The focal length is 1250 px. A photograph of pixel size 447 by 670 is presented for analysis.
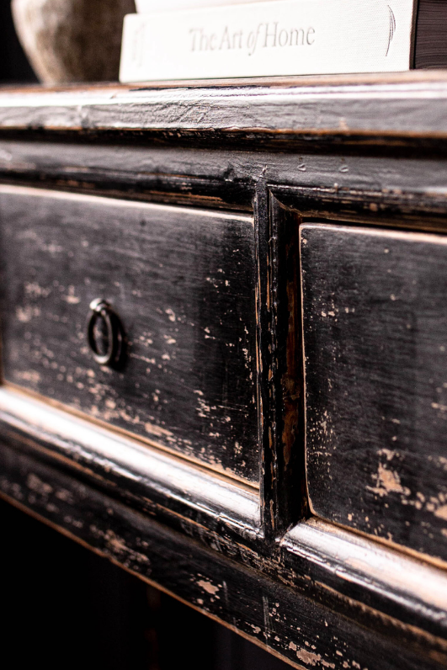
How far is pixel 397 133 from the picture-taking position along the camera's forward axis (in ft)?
1.58

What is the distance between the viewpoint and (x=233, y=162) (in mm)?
621

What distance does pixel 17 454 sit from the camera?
3.11ft

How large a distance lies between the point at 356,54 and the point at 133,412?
0.27 m

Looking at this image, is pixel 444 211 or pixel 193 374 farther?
pixel 193 374

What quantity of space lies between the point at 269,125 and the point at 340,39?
0.09 meters

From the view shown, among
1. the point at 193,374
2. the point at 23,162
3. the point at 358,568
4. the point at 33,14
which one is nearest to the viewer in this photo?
the point at 358,568

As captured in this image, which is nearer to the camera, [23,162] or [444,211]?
[444,211]

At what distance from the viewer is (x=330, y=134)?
0.52 m

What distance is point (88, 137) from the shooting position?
0.75 meters

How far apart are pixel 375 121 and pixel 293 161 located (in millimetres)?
85

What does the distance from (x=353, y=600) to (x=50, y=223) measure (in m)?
0.37

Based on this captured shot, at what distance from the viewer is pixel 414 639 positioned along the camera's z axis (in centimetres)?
55

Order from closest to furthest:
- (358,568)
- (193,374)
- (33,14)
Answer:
(358,568)
(193,374)
(33,14)

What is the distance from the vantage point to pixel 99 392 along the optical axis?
0.81 metres

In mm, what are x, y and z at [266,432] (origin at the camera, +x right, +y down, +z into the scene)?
(22, 48, 634)

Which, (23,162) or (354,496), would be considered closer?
(354,496)

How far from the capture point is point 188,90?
0.63 meters

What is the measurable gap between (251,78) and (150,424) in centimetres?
25

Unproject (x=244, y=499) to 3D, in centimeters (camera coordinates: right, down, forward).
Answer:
(1, 9, 67)

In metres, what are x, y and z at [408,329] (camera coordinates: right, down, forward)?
(0.08, 0.00, 0.52)

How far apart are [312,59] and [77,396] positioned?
0.31 metres

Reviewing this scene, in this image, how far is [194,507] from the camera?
0.71 metres
